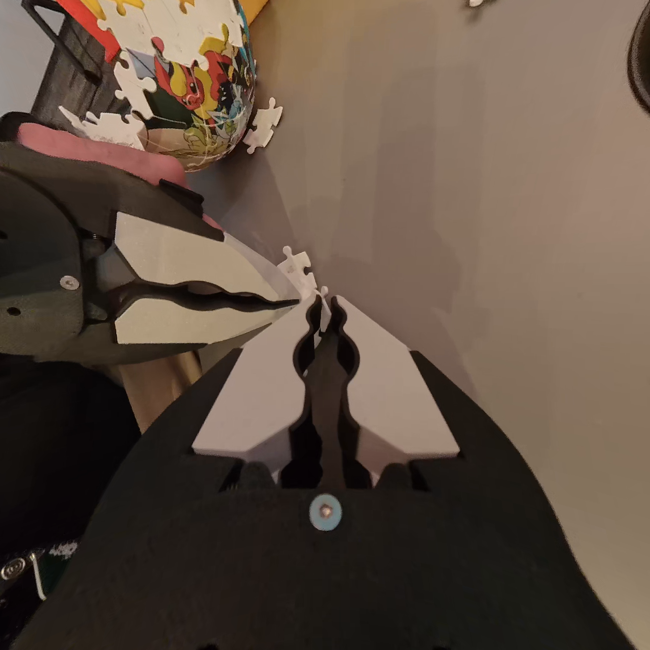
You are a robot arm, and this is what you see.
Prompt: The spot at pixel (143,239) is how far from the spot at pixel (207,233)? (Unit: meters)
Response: 0.025 m

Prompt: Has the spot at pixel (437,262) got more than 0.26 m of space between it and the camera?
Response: no

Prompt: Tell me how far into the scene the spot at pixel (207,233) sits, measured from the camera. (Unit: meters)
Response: 0.123 m

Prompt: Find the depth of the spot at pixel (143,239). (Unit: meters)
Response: 0.115 m

